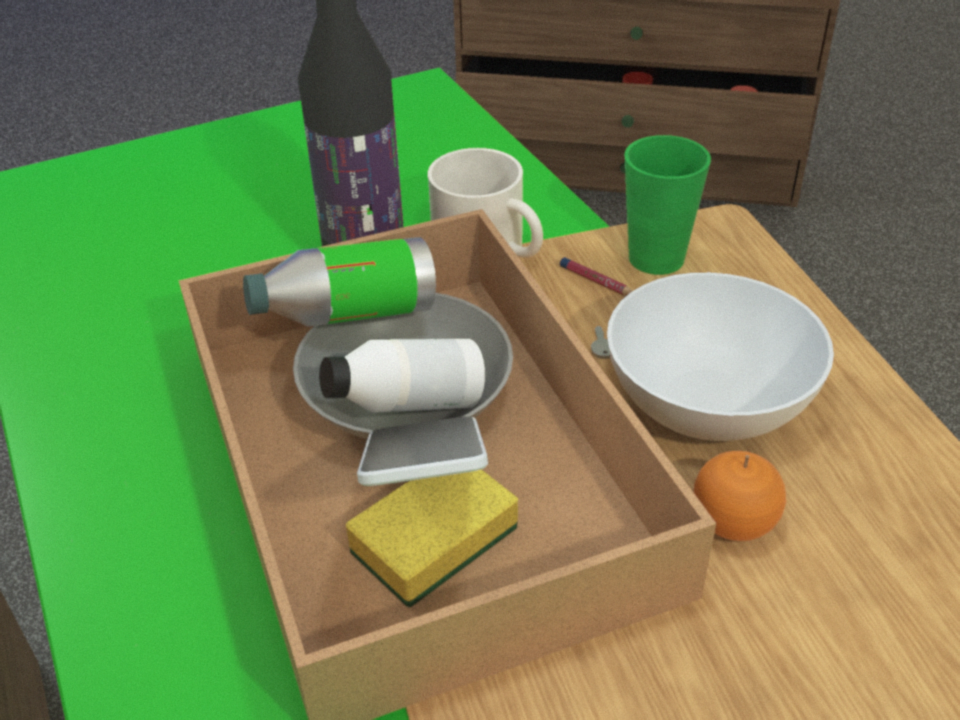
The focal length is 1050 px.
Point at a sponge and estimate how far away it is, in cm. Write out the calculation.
Pixel: (431, 531)
Edge pixels: (370, 571), (493, 479)
Size in pixels = sqrt((493 - 370)^2 + (571 - 479)^2) = 154 px
Actual size ≈ 10.4 cm
Distance from the camera = focal length * actual size / size in pixels = 1050 * 10.4 / 154 = 70.9 cm
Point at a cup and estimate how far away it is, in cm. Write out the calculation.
Pixel: (663, 200)
Edge pixels: (627, 205), (698, 205)
Size in pixels = 698 - 627 = 71 px
Actual size ≈ 6.1 cm
Distance from the camera = focal length * actual size / size in pixels = 1050 * 6.1 / 71 = 90.2 cm
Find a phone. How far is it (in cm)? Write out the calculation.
Pixel: (422, 451)
Edge pixels: (362, 459), (482, 442)
Size in pixels = sqrt((482 - 362)^2 + (459 - 442)^2) = 121 px
Actual size ≈ 7.2 cm
Distance from the camera = focal length * actual size / size in pixels = 1050 * 7.2 / 121 = 62.5 cm
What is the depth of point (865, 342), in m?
0.874
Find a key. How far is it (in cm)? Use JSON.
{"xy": [600, 345], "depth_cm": 87.3}
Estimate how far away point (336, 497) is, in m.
0.753
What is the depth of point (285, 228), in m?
1.026
